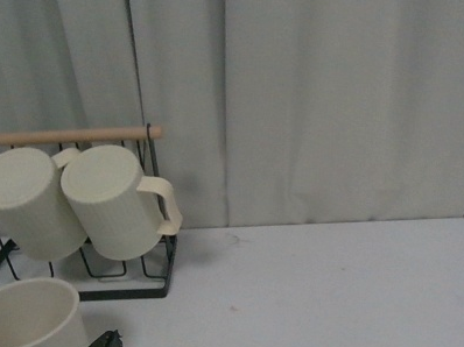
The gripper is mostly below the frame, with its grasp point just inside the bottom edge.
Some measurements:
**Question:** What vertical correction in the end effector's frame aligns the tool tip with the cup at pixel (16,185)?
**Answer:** Down by 108 millimeters.

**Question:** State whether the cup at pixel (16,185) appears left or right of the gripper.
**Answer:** left

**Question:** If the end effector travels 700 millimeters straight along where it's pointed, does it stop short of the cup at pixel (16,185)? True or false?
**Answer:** False.

